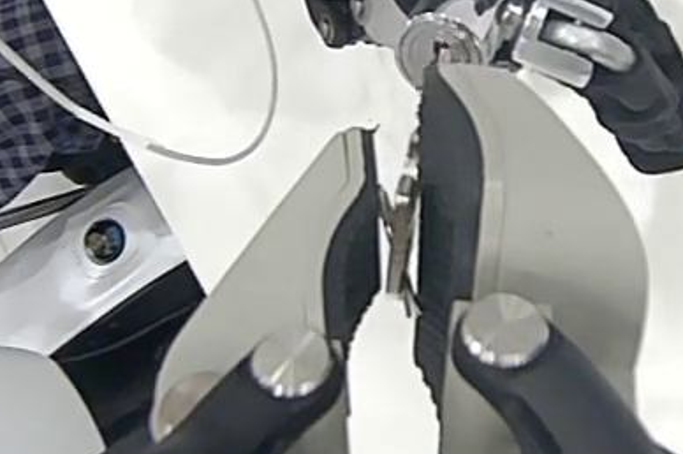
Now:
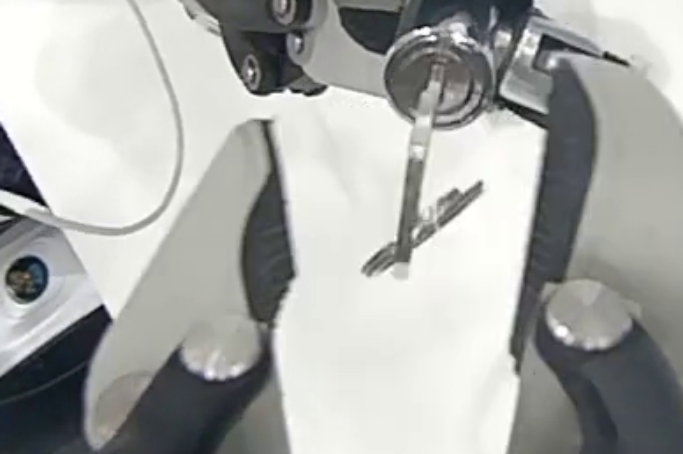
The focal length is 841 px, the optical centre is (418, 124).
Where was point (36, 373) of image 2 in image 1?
[114, 331]
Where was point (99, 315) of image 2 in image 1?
[180, 276]
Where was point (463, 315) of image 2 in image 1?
hidden
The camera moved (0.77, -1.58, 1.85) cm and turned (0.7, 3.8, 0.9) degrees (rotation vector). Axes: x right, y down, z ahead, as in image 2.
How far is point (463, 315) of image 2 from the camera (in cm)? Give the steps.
Same point in image 1: hidden, so can't triangulate
Depth by eye ≈ 43.5 cm
